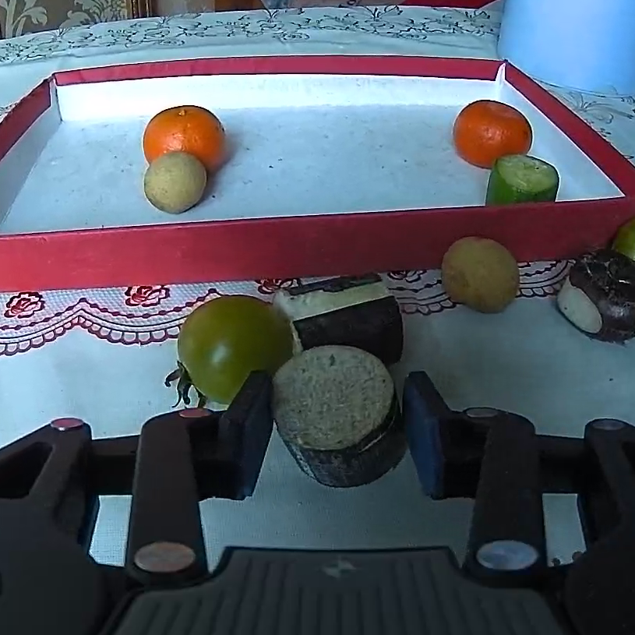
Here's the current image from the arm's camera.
**Question:** After the wrist spins the camera half a turn around its viewing axis, where would the green tomato located at (233,337) be relative to the light blue electric kettle: right or left?
**Answer:** right

**Question:** If a text caption were centered exactly between the small tan round fruit located at (480,270) and the light blue electric kettle, on which side of the caption would the small tan round fruit located at (480,270) be: left or right?
**Answer:** left

**Question:** A rangefinder aimed at the green tomato located at (233,337) accidentally measured the light blue electric kettle instead. Is the resulting reading for the green tomato located at (233,337) too high or too low?
**Answer:** too high

**Question:** After a quarter turn clockwise, is the small tan round fruit located at (480,270) above or below the green tomato located at (233,337)?
**Answer:** below

**Question:** With focus locked on the green tomato located at (233,337), does the light blue electric kettle sit in front of the focus or behind the focus?
**Answer:** behind the focus

